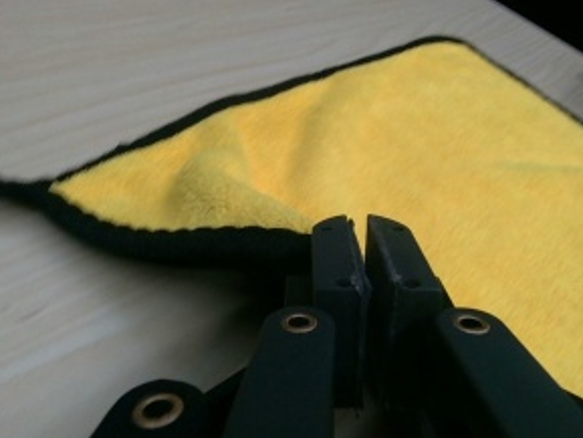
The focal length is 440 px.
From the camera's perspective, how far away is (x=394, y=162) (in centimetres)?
24.5

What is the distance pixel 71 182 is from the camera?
0.184m

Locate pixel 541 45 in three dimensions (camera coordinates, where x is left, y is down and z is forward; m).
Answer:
(-0.268, -0.186, 0.452)

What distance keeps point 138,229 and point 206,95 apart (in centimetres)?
10.5

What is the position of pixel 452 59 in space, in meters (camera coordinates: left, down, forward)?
(-0.136, -0.134, 0.359)

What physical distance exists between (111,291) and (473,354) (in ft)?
0.431

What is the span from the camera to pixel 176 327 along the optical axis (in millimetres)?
155

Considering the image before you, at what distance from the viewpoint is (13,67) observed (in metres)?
0.224

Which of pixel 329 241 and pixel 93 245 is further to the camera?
pixel 93 245

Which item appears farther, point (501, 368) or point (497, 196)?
point (497, 196)

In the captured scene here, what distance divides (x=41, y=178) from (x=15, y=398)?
0.293 feet

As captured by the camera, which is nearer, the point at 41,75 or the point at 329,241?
the point at 329,241

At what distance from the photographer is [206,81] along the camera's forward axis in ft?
0.841

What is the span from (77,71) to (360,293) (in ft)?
0.713

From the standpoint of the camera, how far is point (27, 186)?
177mm

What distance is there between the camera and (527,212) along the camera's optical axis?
24.7cm

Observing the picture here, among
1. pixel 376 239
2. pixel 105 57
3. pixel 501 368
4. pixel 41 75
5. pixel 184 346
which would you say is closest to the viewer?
pixel 501 368

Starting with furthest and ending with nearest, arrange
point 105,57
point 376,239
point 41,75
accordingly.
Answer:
point 105,57
point 41,75
point 376,239

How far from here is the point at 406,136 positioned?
0.265m

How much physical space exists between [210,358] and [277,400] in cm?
10.1

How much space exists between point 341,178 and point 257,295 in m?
0.082

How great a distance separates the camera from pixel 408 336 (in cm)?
7.8

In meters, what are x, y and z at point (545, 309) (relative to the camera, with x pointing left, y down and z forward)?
(-0.121, 0.043, 0.200)
